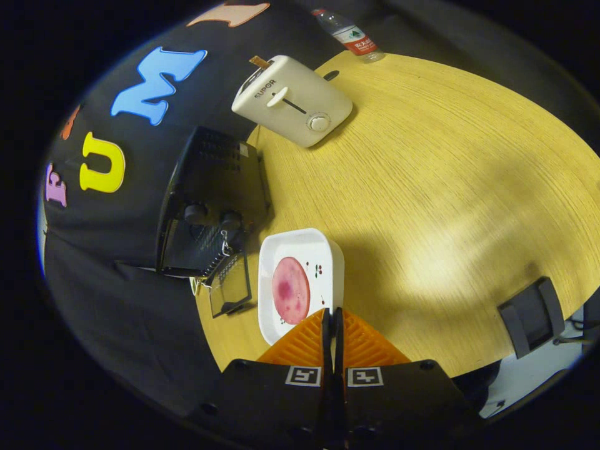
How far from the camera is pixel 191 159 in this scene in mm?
306

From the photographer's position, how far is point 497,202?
0.119m

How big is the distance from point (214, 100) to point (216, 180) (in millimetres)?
476

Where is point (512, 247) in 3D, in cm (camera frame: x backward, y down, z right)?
(-10.0, 2.0, 17.6)

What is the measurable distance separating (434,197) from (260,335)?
1.319ft

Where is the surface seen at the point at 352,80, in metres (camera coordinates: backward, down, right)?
(-0.334, -0.373, 0.092)

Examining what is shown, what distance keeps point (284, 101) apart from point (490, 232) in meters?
0.296

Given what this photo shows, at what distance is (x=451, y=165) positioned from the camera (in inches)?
6.34

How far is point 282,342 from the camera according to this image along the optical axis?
0.098 m

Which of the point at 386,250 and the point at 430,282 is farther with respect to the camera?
the point at 386,250

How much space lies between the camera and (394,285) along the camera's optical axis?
0.600ft

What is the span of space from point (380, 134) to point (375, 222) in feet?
0.481

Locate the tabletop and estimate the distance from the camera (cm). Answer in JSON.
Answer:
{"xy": [434, 187], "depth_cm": 17.3}

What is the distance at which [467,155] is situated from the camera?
14.8 cm

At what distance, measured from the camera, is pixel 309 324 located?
11.9cm

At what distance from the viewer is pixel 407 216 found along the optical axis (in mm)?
191

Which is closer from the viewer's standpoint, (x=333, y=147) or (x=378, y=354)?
(x=378, y=354)

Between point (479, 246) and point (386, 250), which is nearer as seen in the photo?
point (479, 246)
